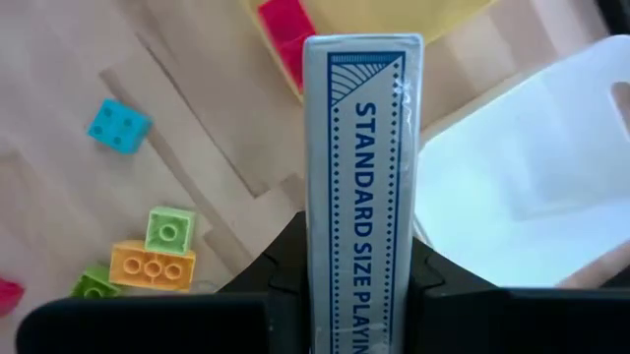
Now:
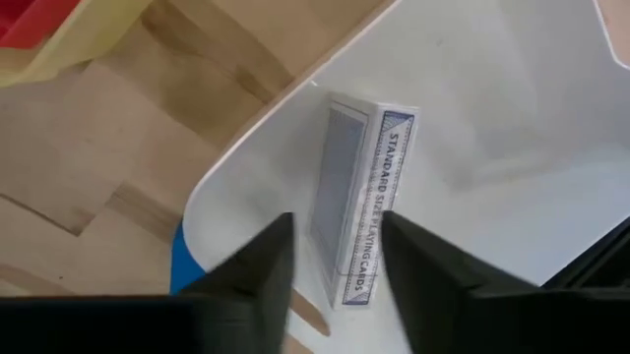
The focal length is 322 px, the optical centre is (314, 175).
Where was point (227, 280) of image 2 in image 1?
on the gripper
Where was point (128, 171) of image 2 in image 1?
[300, 167]
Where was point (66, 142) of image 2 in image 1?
[275, 140]
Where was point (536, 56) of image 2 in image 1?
[559, 164]
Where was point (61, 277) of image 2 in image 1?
[233, 223]
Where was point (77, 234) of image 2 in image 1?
[255, 197]
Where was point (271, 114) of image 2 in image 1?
hidden
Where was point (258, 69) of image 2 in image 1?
hidden
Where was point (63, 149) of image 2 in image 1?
[272, 144]
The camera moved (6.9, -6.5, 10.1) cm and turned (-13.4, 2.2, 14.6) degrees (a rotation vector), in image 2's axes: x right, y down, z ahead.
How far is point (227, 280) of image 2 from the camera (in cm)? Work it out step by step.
Match in image 1: it moves with the camera, so can't triangulate
Estimated depth: about 6.3 cm
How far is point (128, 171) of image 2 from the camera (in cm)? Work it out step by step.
Match in image 1: (300, 167)
Lens distortion: small
Corrected for the turn = (300, 167) rotated by (13.4, -2.2, -14.6) degrees = (276, 96)
Shift in x = 276 - 128 = 148 px
Pixels from centre = 276 - 314 = -38 px
Depth = (focal length * move right - pixels from centre * move ahead) / shift = (322 * 6.9 - (-38) * 10.1) / 148 = (2221.8 - (-383.8)) / 148 = 2605.6 / 148 = 17.6 cm
